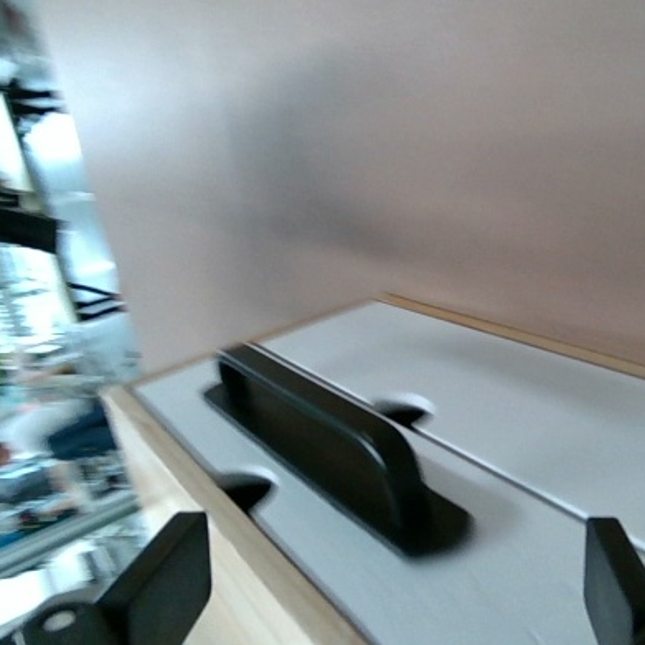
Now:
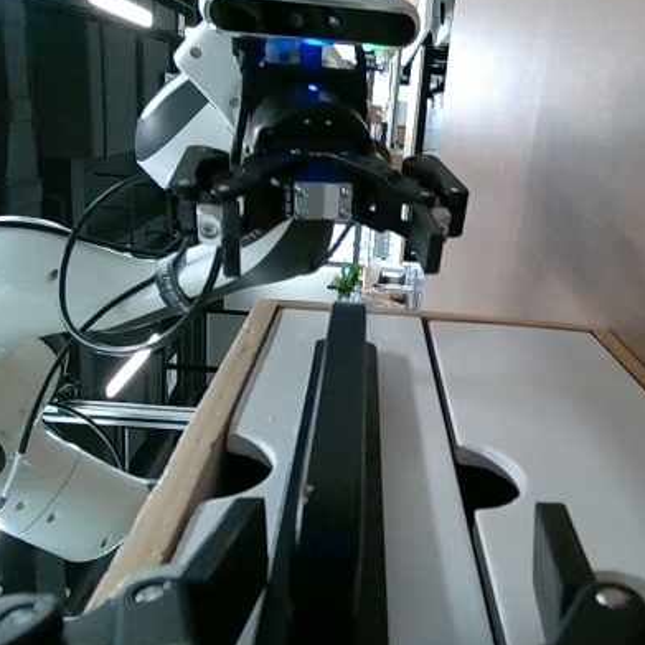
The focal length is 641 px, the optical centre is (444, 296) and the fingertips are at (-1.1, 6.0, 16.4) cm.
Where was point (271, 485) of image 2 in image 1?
[286, 486]
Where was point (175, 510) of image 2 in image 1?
[245, 523]
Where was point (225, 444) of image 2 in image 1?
[214, 484]
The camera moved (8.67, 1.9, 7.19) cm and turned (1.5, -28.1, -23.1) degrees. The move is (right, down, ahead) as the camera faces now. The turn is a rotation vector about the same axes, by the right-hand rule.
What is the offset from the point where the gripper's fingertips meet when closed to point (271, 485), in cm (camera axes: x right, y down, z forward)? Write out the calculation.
Match in image 1: (286, 486)
Lens distortion: small
With the camera's turn undone = (286, 486) rotated by (-1.5, 28.1, 23.1) degrees = (533, 486)
Disparity in x = 533 - 271 = 262 px
Pixels from centre = 533 - 444 = 89 px
Depth = (focal length · move right - pixels from centre · move ahead) / disparity = (641 · 8.67 - 89 · 7.19) / 262 = (5557.47 - 639.91) / 262 = 4917.56 / 262 = 18.8 cm
Right of the camera = (x - centre x) · depth / focal length = (271 - 444) · 18.8 / 641 = -5.1 cm
Down from the camera = (y - centre y) · depth / focal length = (485 - 296) · 18.8 / 641 = 5.5 cm
Offset = (right, down, depth) - fingertips = (-5.1, 5.5, 18.8) - (-1.1, 6.0, 16.4) = (-4.0, -0.5, 2.4) cm
Between the fingers? no
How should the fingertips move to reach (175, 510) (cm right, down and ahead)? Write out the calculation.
Match in image 1: (245, 523)
Lens distortion: small
With the camera's turn undone = (245, 523) rotated by (-1.5, 28.1, 23.1) degrees = (485, 498)
Disparity in x = 485 - 175 = 310 px
Pixels from centre = 485 - 444 = 41 px
Depth = (focal length · move right - pixels from centre · move ahead) / disparity = (641 · 8.67 - 41 · 7.19) / 310 = (5557.47 - 294.79) / 310 = 5262.68 / 310 = 17.0 cm
Right of the camera = (x - centre x) · depth / focal length = (175 - 444) · 17.0 / 641 = -7.1 cm
Down from the camera = (y - centre y) · depth / focal length = (510 - 296) · 17.0 / 641 = 5.7 cm
Offset = (right, down, depth) - fingertips = (-7.1, 5.7, 17.0) - (-1.1, 6.0, 16.4) = (-6.0, -0.3, 0.6) cm
Between the fingers? no
